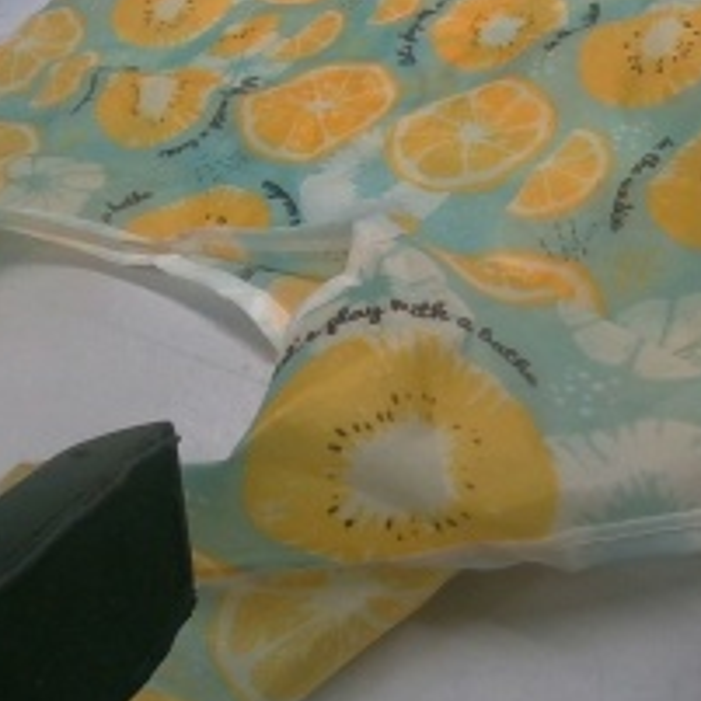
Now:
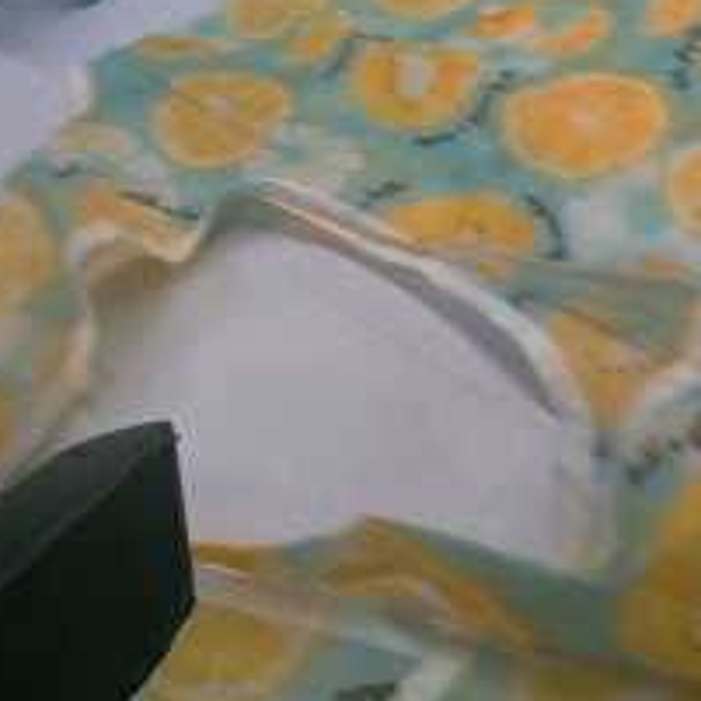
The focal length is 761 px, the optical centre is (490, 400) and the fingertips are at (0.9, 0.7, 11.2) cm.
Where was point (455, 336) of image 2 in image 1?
[198, 322]
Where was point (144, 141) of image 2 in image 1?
out of view
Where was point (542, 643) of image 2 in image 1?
[222, 561]
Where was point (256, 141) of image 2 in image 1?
[0, 179]
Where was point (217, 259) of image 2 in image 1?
out of view
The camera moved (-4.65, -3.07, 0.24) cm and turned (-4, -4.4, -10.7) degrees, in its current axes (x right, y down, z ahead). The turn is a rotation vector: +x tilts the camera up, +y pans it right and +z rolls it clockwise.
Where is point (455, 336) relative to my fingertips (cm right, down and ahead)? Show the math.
In image 1: (198, 322)
Lens distortion: small
Without the rotation = (198, 322) rotated by (4, 4.4, 10.7) degrees = (284, 224)
Parallax in x = 284 - 455 = -171 px
Pixels from centre = 284 - 490 = -206 px
Depth = (focal length · move right - pixels from centre · move ahead) / parallax = (761 · (-4.65) - (-206) · 0.24) / (-171) = (-3538.65 - (-49.44)) / (-171) = -3489.21 / (-171) = 20.4 cm
Right of the camera = (x - centre x) · depth / focal length = (455 - 490) · 20.4 / 761 = -0.9 cm
Down from the camera = (y - centre y) · depth / focal length = (336 - 400) · 20.4 / 761 = -1.7 cm
From the fingertips = (right, down, depth) - fingertips = (-0.9, -1.7, 20.4) - (0.9, 0.7, 11.2) = (-1.8, -2.4, 9.2) cm
Between the fingers? no
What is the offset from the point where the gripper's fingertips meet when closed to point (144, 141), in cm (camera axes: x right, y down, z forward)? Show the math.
In image 1: out of view, so can't triangulate
Depth ≈ 24.8 cm
Right of the camera = (x - centre x) · depth / focal length = (144 - 490) · 24.8 / 761 = -11.3 cm
Down from the camera = (y - centre y) · depth / focal length = (141 - 400) · 24.8 / 761 = -8.4 cm
From the fingertips = (right, down, depth) - fingertips = (-11.3, -8.4, 24.8) - (0.9, 0.7, 11.2) = (-12.2, -9.1, 13.6) cm
Between the fingers? no
